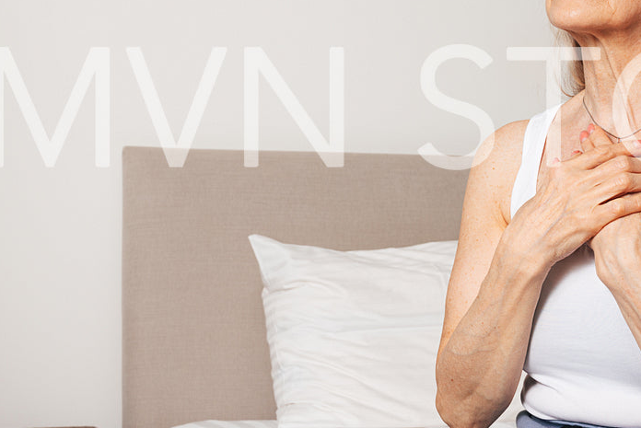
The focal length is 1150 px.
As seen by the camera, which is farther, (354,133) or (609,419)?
(354,133)

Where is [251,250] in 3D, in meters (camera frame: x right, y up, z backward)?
(-0.15, -0.08, -2.60)

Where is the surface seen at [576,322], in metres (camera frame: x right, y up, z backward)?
(0.28, -0.12, -1.23)

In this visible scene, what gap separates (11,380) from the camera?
258cm

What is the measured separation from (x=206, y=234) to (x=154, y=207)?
129mm

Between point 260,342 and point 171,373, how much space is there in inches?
7.9

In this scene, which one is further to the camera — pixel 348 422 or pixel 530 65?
pixel 530 65

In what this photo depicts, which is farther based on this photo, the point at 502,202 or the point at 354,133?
the point at 354,133

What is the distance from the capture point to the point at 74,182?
2.61m

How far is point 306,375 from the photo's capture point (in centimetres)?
231

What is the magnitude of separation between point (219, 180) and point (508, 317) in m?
1.44

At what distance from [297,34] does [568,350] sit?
5.38ft

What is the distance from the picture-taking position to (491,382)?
1.28 meters

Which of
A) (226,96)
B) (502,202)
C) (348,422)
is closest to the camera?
(502,202)

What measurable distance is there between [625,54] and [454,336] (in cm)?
40

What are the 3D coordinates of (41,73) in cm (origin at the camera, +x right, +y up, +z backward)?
(-61, 31, -257)

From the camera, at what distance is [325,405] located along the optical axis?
7.41 feet

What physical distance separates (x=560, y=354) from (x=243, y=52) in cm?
161

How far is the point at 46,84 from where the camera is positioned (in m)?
2.58

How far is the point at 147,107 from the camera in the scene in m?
2.63

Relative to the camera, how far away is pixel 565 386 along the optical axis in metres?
1.24

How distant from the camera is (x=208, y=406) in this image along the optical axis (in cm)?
252

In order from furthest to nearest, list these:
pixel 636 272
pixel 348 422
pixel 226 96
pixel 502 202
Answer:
pixel 226 96 → pixel 348 422 → pixel 502 202 → pixel 636 272
